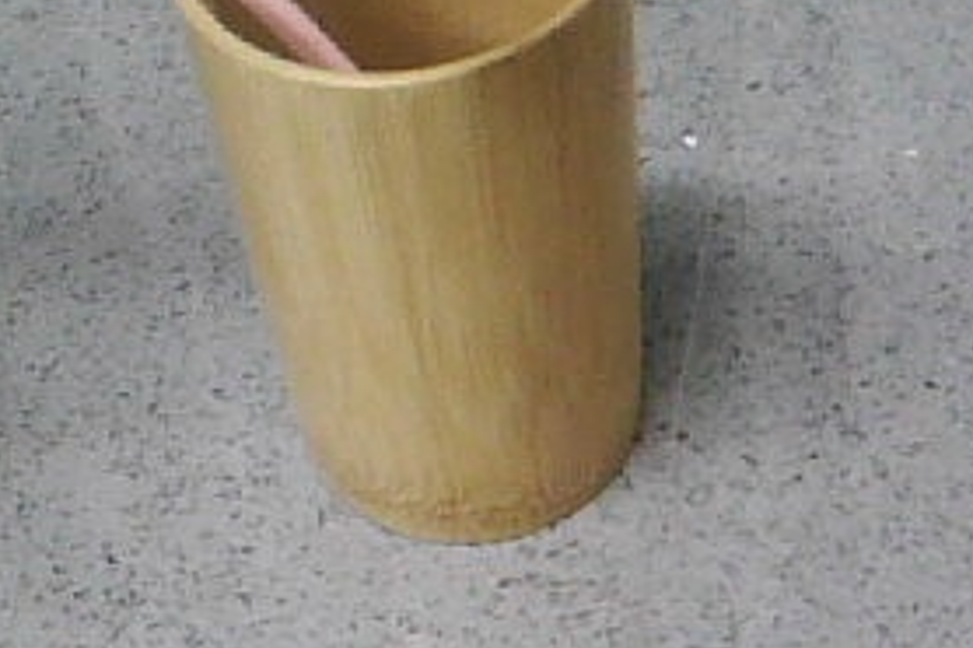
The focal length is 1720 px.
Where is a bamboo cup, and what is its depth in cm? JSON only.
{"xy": [435, 197], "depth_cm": 29.8}
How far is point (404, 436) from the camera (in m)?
0.353
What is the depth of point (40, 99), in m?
0.463
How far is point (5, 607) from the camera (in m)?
0.372
